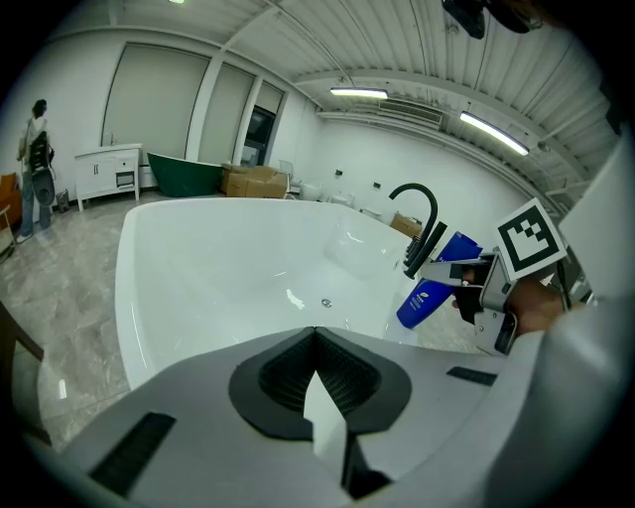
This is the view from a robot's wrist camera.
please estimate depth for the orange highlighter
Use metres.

No orange highlighter in view, so I can't say.

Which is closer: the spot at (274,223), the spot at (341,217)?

the spot at (274,223)

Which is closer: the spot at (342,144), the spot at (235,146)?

the spot at (235,146)

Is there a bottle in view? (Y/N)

Y

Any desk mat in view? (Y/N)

N

